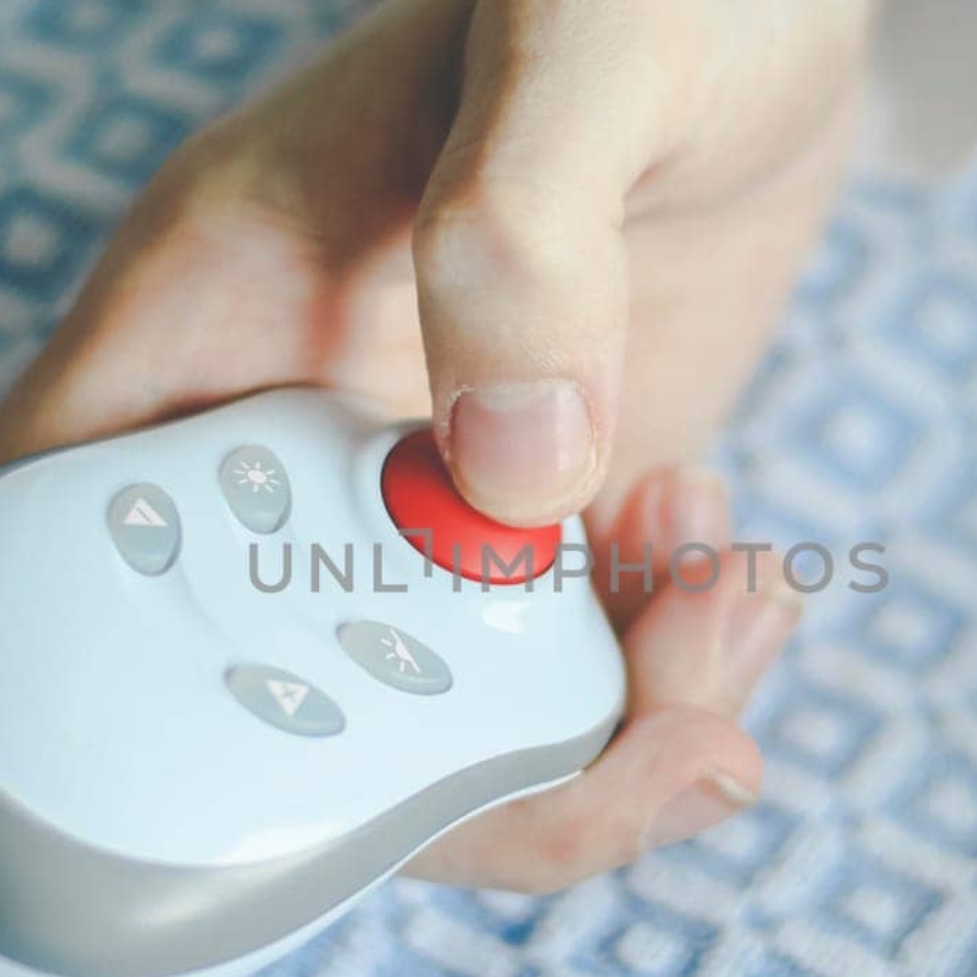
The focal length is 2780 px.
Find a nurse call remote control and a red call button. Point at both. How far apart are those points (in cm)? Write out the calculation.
Nurse call remote control: pixel (192, 697), depth ≈ 28.4 cm
Red call button: pixel (458, 521), depth ≈ 31.2 cm
Difference in the image plane ≈ 3.2 cm
Depth difference = 31.2 - 28.4 = 2.8 cm
Straight-line distance = √(difference in the image plane² + depth difference²) = √(3.2² + 2.8²) = 4.3 cm
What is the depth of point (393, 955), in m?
0.33
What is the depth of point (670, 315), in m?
0.39
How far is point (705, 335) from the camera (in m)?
0.39
